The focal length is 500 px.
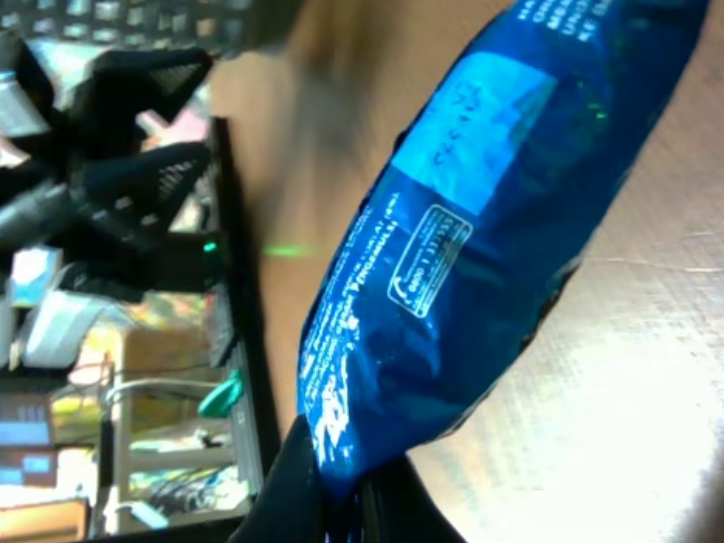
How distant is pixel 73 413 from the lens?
1810mm

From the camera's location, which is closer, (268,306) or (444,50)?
(444,50)

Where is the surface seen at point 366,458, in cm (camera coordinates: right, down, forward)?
(0.1, 2.6, 7.0)

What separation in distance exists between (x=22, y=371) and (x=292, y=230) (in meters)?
0.388

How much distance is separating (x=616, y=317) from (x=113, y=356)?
1743 millimetres

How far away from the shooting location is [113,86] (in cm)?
33.8

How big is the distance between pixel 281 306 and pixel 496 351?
0.349 metres

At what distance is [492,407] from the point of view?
20.1cm

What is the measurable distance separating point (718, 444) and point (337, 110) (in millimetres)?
278

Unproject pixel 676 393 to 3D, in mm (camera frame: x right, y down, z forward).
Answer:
(86, 33, 142)

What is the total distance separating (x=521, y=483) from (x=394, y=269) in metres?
0.147

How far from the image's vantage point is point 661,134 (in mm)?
150

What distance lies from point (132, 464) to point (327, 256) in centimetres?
142.3

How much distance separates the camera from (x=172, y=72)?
13.44 inches

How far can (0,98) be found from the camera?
0.262m

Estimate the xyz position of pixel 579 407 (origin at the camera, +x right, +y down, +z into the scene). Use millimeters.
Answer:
(70, 44, 168)

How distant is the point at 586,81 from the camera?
2.81 inches

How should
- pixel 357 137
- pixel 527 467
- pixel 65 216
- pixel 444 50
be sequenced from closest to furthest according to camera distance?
pixel 527 467 → pixel 444 50 → pixel 357 137 → pixel 65 216

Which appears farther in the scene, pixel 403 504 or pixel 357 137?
pixel 357 137

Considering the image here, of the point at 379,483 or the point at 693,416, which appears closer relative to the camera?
the point at 379,483

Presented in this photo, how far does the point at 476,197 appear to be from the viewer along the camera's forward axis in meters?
0.072

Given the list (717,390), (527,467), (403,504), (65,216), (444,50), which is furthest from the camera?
(65,216)

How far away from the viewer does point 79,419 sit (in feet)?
6.083
